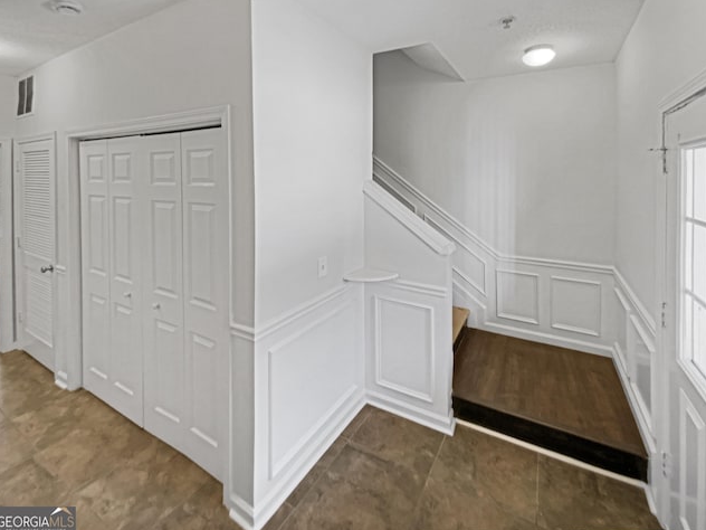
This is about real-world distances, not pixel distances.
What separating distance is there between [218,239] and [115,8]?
1314mm

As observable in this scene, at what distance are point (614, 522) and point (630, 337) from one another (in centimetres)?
115

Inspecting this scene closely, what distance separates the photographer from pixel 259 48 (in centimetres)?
159

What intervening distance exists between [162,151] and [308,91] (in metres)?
0.85

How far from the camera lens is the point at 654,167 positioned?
1.87m

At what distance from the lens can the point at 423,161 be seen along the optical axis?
369 centimetres

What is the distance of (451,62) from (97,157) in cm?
263

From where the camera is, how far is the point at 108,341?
8.25ft

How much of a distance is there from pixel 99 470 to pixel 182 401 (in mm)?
562

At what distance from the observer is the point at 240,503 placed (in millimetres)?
1749

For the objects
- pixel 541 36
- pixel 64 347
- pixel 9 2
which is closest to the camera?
pixel 9 2

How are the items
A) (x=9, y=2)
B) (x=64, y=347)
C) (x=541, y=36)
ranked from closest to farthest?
(x=9, y=2)
(x=541, y=36)
(x=64, y=347)

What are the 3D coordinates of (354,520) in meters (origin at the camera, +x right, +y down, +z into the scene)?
(0.01, 1.21, 1.74)

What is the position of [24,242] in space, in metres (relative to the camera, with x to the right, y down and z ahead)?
(-2.89, -0.20, 3.22)

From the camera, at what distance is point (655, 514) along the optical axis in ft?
5.73

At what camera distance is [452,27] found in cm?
220

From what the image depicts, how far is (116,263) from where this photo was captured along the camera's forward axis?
2373 mm

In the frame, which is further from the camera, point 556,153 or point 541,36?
point 556,153

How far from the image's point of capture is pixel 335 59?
7.15 ft

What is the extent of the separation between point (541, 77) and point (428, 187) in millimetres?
1298

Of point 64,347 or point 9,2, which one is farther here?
point 64,347

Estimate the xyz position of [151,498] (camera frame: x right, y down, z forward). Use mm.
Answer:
(-1013, 1170, 1845)

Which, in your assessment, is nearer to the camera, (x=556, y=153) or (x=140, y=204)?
(x=140, y=204)
